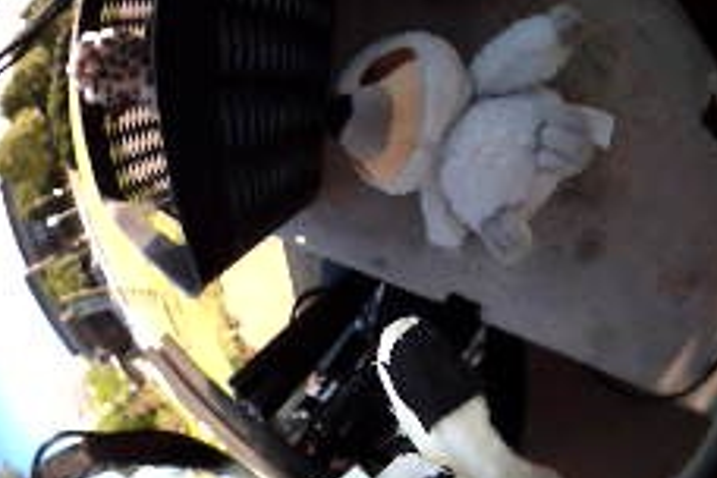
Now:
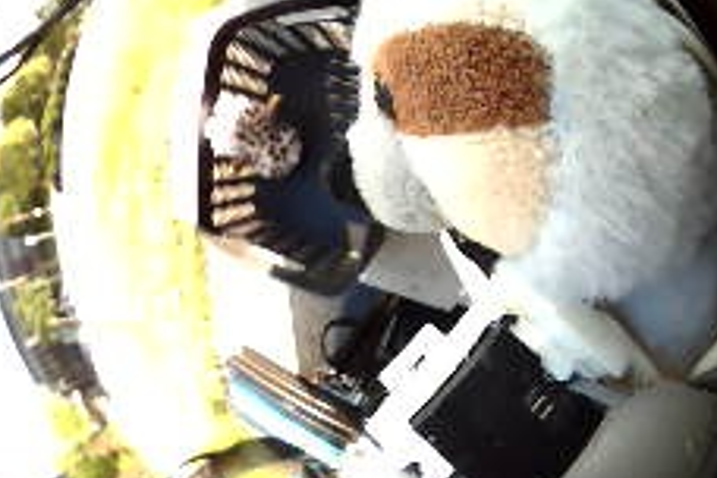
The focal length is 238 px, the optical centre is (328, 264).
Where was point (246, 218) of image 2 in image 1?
[164, 174]
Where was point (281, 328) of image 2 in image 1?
[283, 289]
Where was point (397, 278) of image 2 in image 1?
[353, 247]
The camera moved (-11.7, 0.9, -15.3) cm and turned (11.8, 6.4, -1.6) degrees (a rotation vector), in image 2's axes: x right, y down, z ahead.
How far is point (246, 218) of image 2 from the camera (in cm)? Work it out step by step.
In image 1: (164, 174)
Lens distortion: too large to triangulate
Depth by eye ≈ 44.5 cm
